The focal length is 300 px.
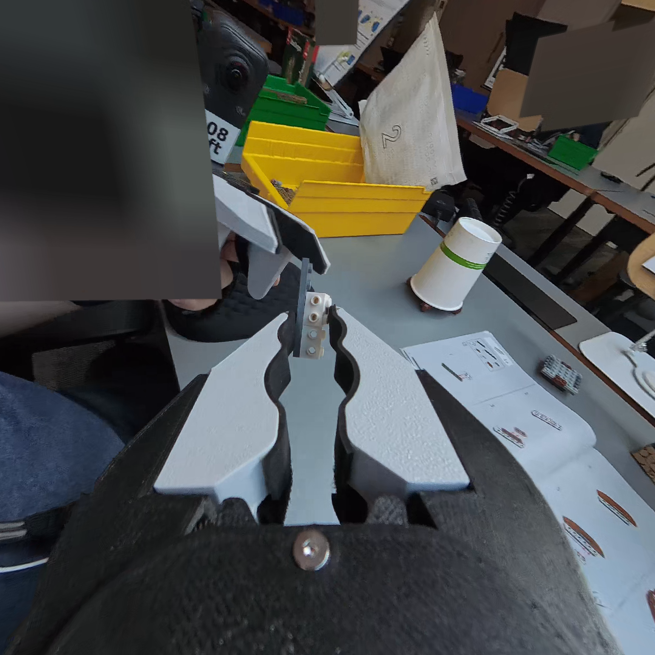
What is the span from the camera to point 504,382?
0.420m

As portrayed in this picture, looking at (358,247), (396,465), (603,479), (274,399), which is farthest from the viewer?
(358,247)

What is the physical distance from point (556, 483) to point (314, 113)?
2.603ft

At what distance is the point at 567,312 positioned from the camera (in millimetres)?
615

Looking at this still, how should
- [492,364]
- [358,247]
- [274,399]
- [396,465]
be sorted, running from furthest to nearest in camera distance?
[358,247]
[492,364]
[274,399]
[396,465]

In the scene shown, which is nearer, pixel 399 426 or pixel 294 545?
pixel 294 545

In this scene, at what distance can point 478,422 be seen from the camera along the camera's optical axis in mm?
79

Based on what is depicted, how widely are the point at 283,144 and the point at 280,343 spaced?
1.942 feet

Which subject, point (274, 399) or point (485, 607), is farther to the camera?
point (274, 399)

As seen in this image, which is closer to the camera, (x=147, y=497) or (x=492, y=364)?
(x=147, y=497)

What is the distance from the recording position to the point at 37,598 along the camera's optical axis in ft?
0.147

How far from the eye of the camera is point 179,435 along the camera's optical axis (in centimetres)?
7.2

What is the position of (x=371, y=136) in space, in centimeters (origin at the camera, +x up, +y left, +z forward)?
(37.3, -8.3, 61.6)

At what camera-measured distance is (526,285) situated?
64.2 centimetres

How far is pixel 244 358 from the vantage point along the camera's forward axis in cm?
9.9

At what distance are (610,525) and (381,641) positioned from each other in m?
0.424

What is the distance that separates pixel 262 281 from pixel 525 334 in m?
0.487

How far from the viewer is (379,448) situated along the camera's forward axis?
0.071m

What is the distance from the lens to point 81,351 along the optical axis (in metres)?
0.986

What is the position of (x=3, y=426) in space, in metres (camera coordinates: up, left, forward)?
(-0.054, 0.178, 0.157)

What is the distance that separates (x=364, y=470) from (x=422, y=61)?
2.247 feet

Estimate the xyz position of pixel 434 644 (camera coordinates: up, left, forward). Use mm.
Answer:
(-42, -14, 40)

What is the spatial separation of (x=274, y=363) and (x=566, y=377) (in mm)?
491
